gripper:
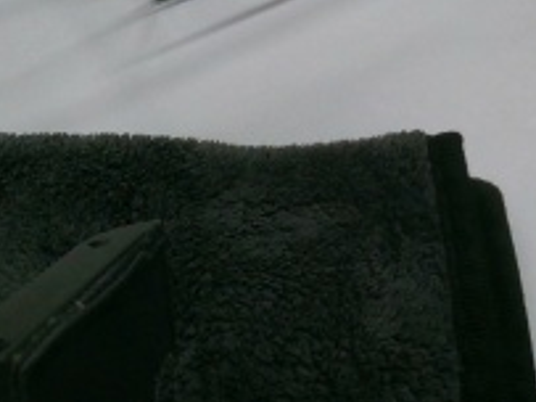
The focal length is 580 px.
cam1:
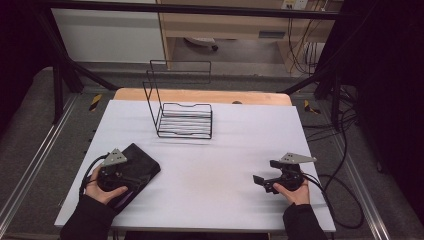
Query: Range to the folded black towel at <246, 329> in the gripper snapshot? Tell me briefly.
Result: Looks like 5.3 inches.
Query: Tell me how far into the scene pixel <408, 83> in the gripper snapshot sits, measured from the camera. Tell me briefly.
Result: Looks like 7.7 inches.
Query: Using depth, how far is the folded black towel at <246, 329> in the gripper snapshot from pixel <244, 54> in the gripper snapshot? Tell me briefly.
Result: It comes to 4.3 inches.
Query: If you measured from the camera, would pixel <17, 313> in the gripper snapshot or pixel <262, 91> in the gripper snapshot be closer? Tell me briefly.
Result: It looks like pixel <17, 313> in the gripper snapshot is nearer.
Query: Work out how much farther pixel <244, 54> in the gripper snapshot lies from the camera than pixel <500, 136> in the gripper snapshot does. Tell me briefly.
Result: Just about 1.1 inches.
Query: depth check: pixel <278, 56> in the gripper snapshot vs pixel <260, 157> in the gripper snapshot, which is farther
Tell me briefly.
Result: Pixel <278, 56> in the gripper snapshot is further.
